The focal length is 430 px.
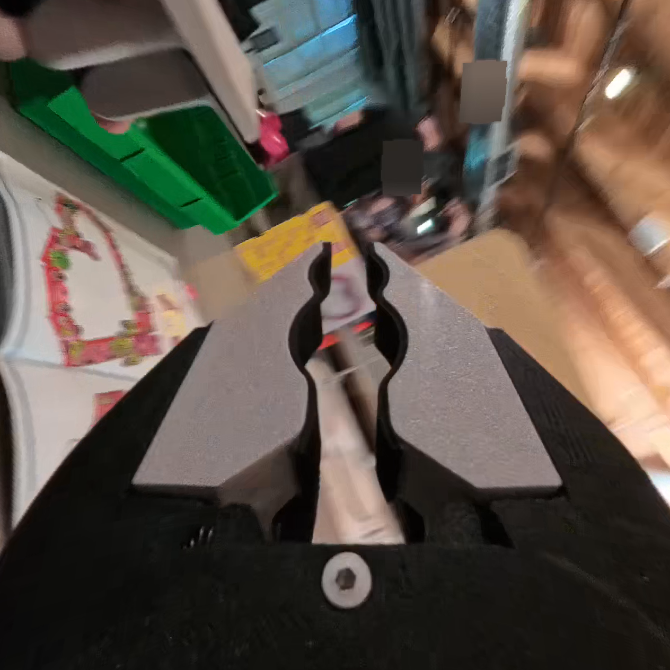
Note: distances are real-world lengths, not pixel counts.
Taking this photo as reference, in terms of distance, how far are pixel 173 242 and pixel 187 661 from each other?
15.42 inches

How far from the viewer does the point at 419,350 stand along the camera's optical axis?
0.090 m

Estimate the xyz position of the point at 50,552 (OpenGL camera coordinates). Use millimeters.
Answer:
(-37, -28, -62)

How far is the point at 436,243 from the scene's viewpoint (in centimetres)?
324.3

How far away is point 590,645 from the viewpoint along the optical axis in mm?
48

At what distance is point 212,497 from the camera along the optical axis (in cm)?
6.8

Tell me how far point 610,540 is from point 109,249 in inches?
11.59

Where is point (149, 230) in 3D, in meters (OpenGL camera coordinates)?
(-0.158, 0.092, -0.362)

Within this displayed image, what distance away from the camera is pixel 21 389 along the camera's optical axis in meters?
0.186

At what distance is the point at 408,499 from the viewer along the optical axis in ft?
0.257

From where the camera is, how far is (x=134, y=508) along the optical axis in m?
0.066

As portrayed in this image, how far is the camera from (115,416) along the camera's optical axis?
7.9cm

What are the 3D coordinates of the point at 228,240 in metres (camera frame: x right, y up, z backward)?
(-0.141, 0.130, -0.564)

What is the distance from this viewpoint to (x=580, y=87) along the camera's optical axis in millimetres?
3556
